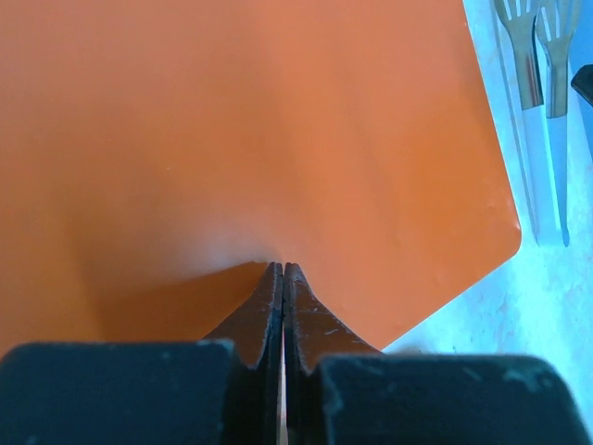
**Question:** Give the depth of the spot at 358,346 relative to the camera. [metres] No need to be exact.
**Answer:** roughly 0.08 m

**Question:** Tell me the distance from the viewpoint to the spot at 470,245. [metres] No need to be exact.
**Answer:** roughly 0.22 m

**Question:** I'd like to know the distance between the spot at 6,139 and the spot at 403,120. [metres] No need to be exact.
**Answer:** roughly 0.16 m

**Question:** Tell me the distance between the spot at 358,346 and the spot at 310,138. [metres] No need to be exact.
**Answer:** roughly 0.10 m

**Question:** Tell me how far into the scene the spot at 6,139 sits, measured from the camera. [metres] No need to be exact.
**Answer:** roughly 0.10 m

**Question:** What's the distance between the spot at 377,100 and the spot at 457,23 (metres)? No need to be exact.
**Answer:** roughly 0.09 m

